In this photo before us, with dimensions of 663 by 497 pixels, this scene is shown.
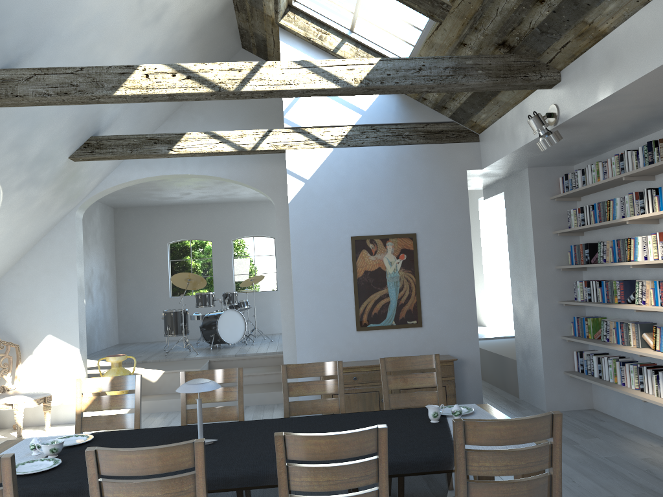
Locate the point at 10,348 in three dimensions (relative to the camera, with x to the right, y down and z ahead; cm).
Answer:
(-399, 124, 712)

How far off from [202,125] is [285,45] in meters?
1.77

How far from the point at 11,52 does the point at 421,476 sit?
4.06 meters

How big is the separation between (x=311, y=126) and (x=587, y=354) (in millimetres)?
3905

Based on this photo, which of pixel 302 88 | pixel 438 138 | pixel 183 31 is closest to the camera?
pixel 302 88

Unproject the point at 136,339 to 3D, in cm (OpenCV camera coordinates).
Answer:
(-421, 196, 1238)

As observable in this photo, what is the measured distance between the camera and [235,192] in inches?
446

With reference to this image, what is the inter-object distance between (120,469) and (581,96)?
3.94m

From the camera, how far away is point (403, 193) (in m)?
6.45

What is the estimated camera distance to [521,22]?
13.9 ft

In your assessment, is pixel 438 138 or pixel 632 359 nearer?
pixel 632 359

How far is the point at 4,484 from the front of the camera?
225 cm

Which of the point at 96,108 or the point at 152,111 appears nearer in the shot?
the point at 96,108

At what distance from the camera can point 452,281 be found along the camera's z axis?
21.1 feet

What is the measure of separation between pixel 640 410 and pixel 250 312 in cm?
849

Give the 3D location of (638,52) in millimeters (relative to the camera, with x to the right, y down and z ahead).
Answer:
(1924, -1226, 3595)

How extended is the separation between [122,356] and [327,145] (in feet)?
13.2

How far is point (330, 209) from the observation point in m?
6.38

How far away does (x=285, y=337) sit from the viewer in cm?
752

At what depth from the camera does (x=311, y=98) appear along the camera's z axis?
21.1ft

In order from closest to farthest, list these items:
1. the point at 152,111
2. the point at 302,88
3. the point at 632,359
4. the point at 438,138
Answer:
1. the point at 302,88
2. the point at 632,359
3. the point at 438,138
4. the point at 152,111

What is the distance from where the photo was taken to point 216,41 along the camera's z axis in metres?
6.89

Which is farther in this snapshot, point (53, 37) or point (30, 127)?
point (30, 127)
